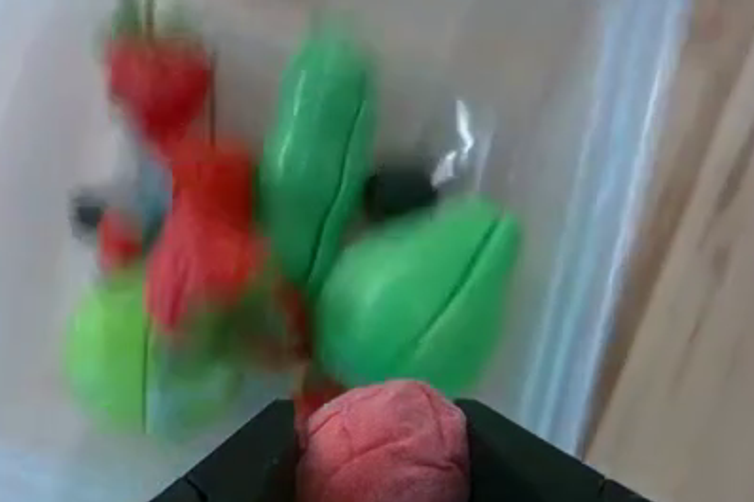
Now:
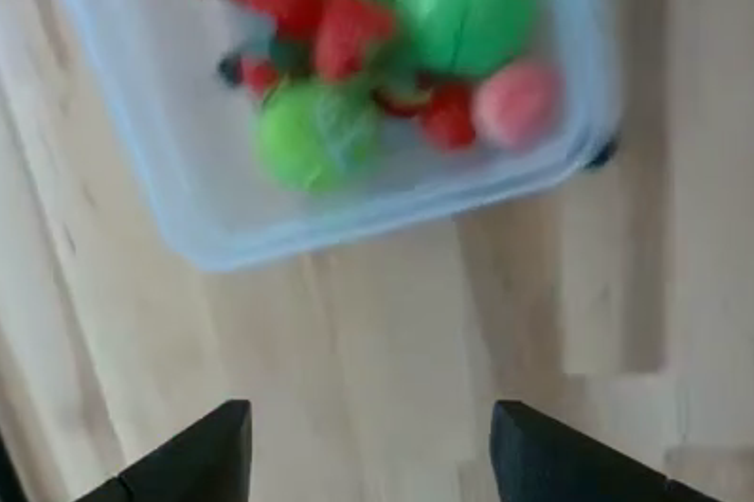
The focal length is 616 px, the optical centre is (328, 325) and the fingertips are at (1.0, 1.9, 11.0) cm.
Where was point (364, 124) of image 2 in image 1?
[215, 381]
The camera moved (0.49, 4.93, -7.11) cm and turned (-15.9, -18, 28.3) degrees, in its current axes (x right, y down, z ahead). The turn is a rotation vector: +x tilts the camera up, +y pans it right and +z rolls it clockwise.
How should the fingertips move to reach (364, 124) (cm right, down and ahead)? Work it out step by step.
In image 1: (215, 381)
Lens distortion: small
With the camera's turn undone = (215, 381) rotated by (15.9, 18, -28.3) degrees = (401, 214)
Shift in y = 214 - 124 = 90 px
Pixels from centre = 214 - 325 = -111 px
Depth = (focal length * move down - pixels from centre * move ahead) / shift = (616 * 4.93 - (-111) * (-7.11)) / 90 = (3036.88 - 789.21) / 90 = 2247.67 / 90 = 25.0 cm
Right of the camera = (x - centre x) * depth / focal length = (364 - 328) * 25.0 / 616 = 1.5 cm
Down from the camera = (y - centre y) * depth / focal length = (124 - 325) * 25.0 / 616 = -8.2 cm
Offset = (right, down, depth) - fingertips = (1.5, -8.2, 25.0) - (1.0, 1.9, 11.0) = (0.5, -10.1, 14.0) cm
Is that point where the fingertips would close? no
